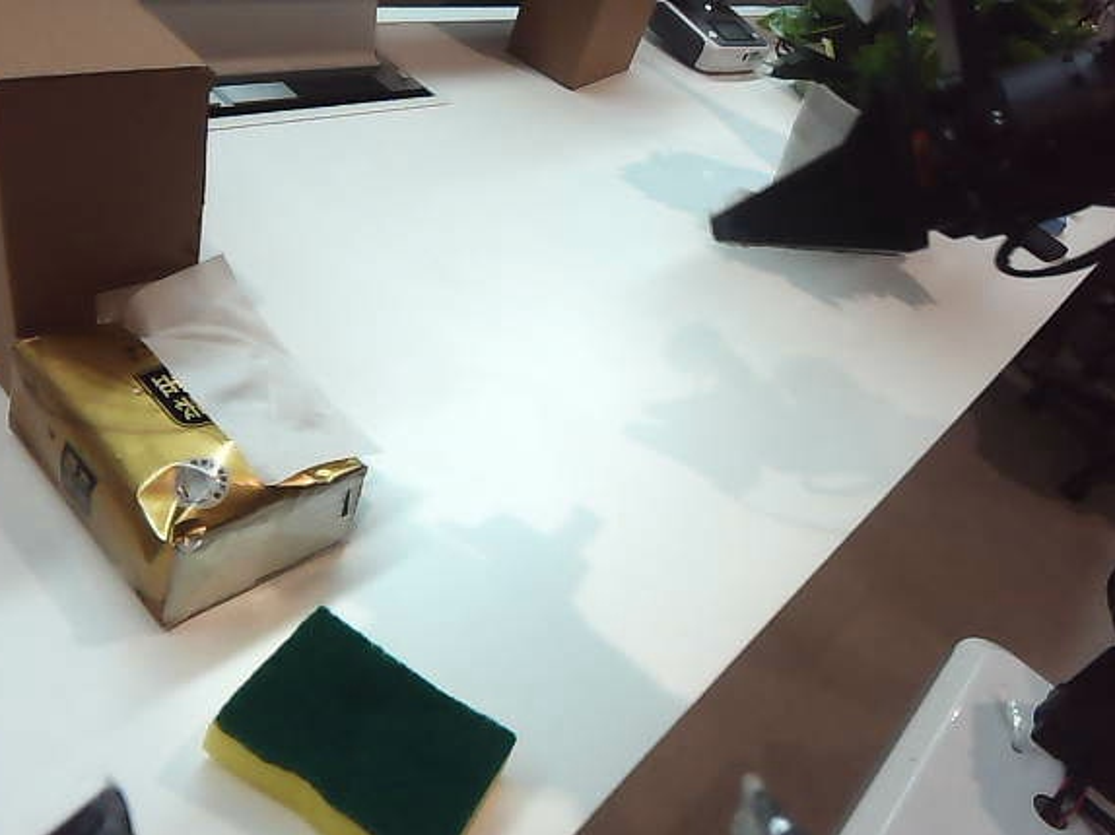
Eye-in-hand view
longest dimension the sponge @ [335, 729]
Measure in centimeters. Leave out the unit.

10.0

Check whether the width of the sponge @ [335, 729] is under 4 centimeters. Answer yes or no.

no

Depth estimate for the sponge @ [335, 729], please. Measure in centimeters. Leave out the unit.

34.4

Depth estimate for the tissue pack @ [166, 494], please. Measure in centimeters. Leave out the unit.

36.0

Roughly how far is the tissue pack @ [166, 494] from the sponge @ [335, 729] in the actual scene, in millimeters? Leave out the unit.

117

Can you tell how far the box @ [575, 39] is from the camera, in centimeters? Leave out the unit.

97.6

